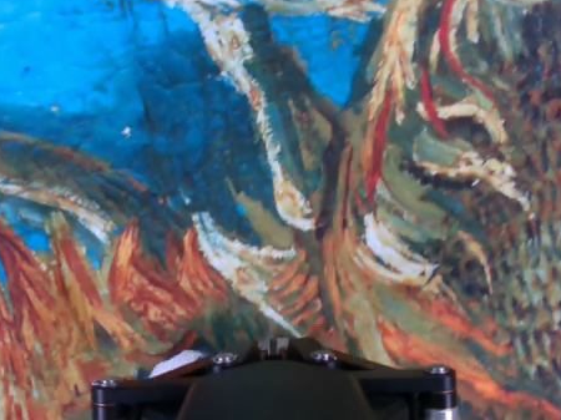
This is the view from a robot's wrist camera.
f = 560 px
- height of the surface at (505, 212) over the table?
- Approximately 0.0 cm.
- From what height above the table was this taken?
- Approximately 27.8 cm.
